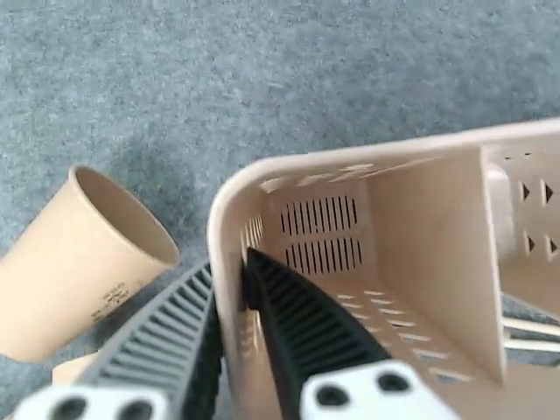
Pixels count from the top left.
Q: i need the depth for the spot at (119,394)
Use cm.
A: Estimated at 7.4 cm.
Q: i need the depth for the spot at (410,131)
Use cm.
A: Estimated at 25.7 cm.
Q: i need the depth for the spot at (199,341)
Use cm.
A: Estimated at 9.3 cm.
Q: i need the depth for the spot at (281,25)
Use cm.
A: Estimated at 26.6 cm.
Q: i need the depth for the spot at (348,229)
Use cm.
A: Estimated at 26.0 cm.
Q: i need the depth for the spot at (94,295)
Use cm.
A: Estimated at 20.0 cm.
